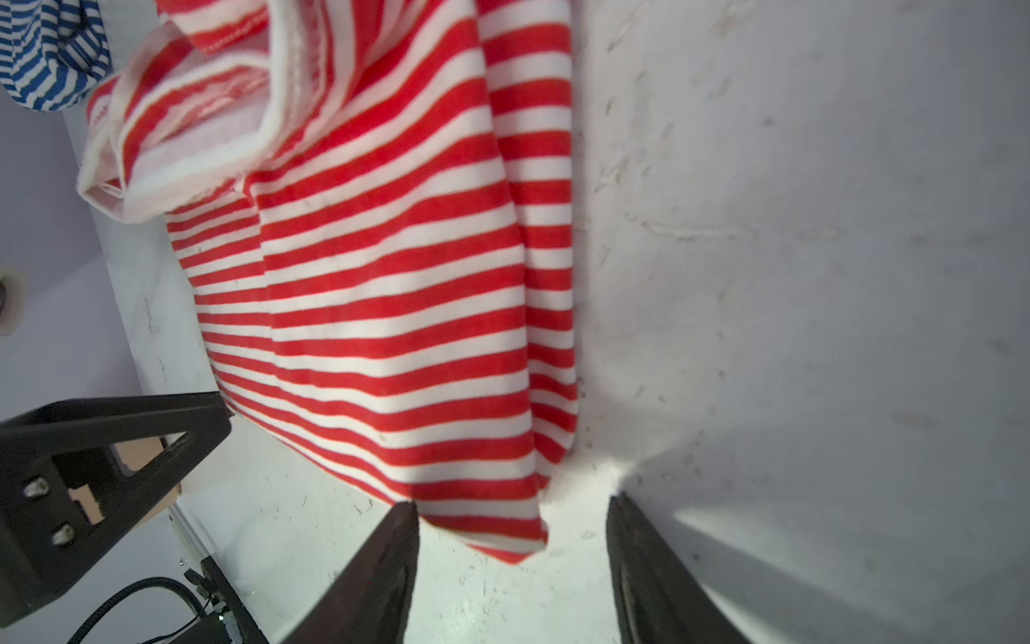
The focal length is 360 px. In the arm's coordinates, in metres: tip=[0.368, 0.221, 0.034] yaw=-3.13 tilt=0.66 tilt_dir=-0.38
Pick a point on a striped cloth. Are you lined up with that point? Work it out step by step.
Striped cloth: pixel (341, 141)
Spot straight below the gripper: (510, 521)
Error right in the image ~ -0.044 m
Error up in the image ~ 0.090 m
Image right, in the arm's axes = (cos(yaw), sin(yaw)) = (cos(-3.13), sin(-3.13)) = (-1.000, -0.012)
Image up, in the arm's axes = (-sin(yaw), cos(yaw)) = (0.012, -1.000)
Move = error right * image right + error up * image up = -0.044 * (-1.000, -0.012) + 0.090 * (0.012, -1.000) = (0.045, -0.089) m
New position = tip + move = (0.368, 0.221) + (0.045, -0.089) = (0.413, 0.132) m
Length of the move = sqrt(0.045**2 + (-0.089)**2) = 0.100 m
Lined up (within 0.02 m)? 0.100 >= 0.02, so no
